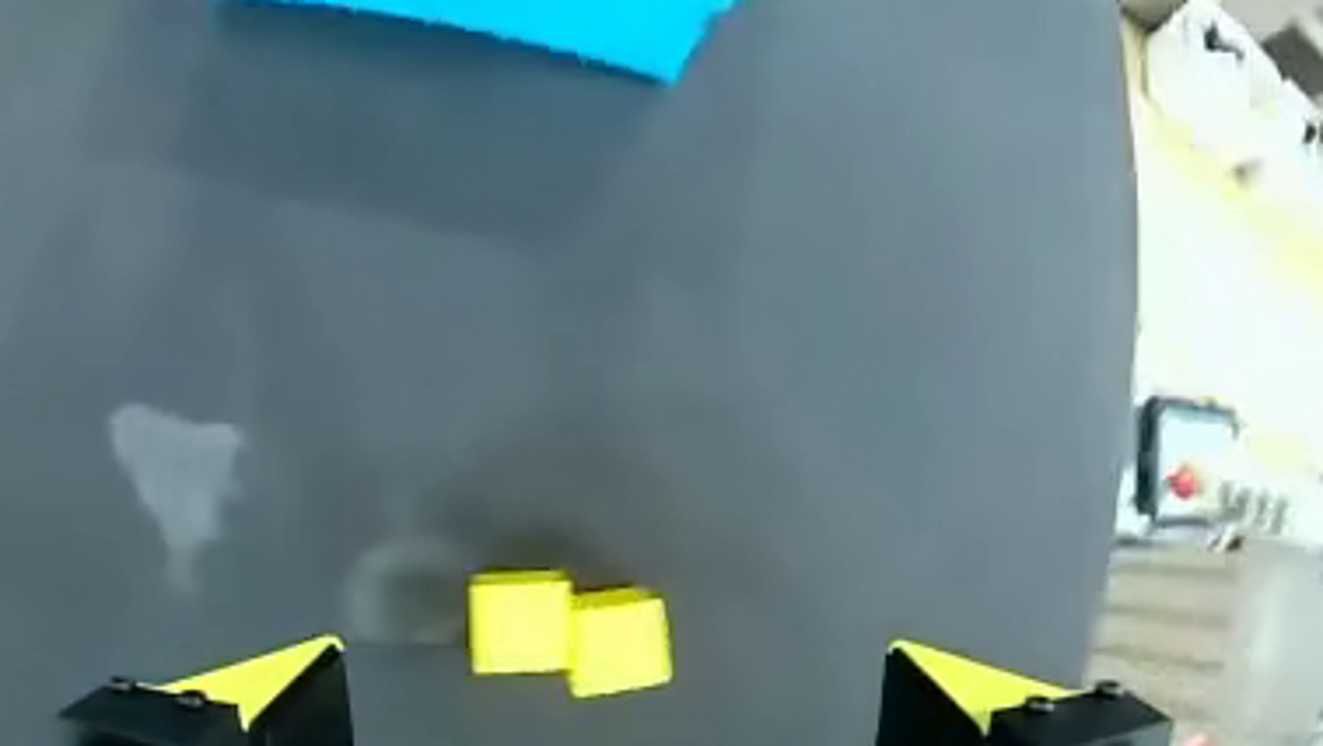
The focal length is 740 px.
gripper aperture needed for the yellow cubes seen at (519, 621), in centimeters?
3.3 cm

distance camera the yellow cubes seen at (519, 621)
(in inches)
9.0 in

